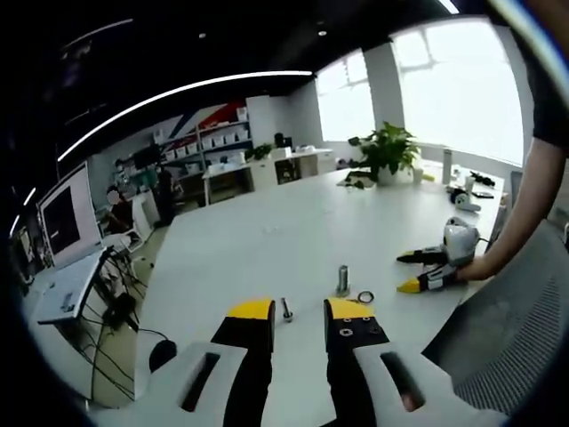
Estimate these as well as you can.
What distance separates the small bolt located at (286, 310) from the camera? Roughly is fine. 31 cm
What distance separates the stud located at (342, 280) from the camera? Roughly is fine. 34 cm
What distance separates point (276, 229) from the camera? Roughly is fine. 68 cm
